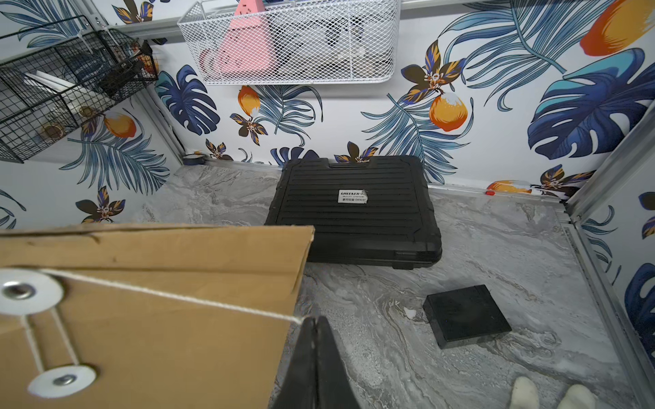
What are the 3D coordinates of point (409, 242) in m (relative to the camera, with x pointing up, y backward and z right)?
(-0.075, -0.439, 0.177)

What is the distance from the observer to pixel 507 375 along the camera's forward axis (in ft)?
1.157

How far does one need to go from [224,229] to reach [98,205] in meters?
0.868

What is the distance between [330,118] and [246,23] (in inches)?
11.02

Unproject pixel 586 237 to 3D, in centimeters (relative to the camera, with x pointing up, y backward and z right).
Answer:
(-7.6, -49.6, 58.4)

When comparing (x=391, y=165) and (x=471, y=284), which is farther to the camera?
(x=391, y=165)

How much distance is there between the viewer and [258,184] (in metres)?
0.735

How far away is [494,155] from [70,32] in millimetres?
1079

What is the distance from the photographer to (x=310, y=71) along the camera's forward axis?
1.333 feet

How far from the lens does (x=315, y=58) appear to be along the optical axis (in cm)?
39.5

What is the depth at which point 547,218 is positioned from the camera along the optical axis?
20.84 inches

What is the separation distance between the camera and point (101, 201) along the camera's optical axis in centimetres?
68.6

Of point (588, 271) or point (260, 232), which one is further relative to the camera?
point (588, 271)

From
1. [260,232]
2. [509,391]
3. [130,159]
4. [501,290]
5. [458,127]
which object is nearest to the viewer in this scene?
[260,232]

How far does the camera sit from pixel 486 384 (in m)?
0.348

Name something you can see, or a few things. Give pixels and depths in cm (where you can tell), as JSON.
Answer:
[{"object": "white string", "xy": [169, 295]}, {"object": "small black box", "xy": [466, 316], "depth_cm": 37.5}]

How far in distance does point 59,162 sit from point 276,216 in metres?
0.586

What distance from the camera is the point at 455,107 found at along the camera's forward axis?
506 mm
